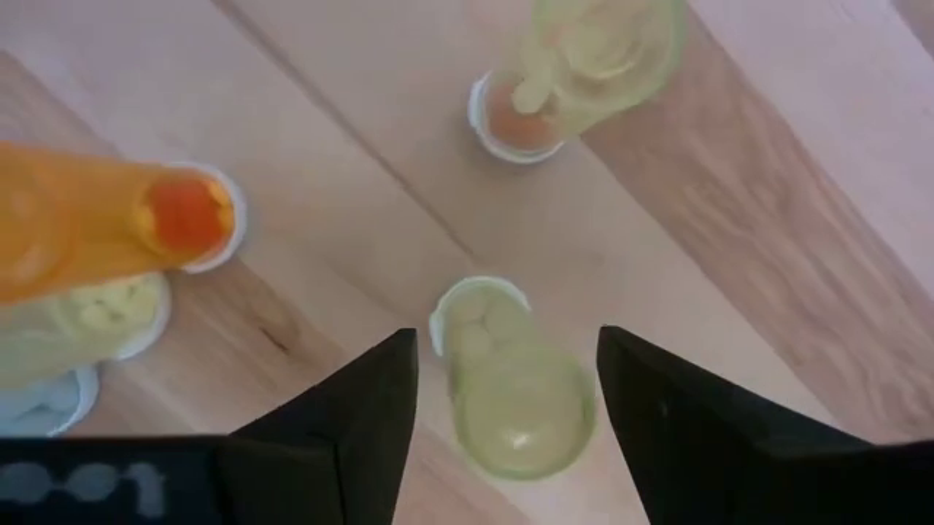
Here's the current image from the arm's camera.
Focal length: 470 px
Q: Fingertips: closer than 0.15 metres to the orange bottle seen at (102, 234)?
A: Yep.
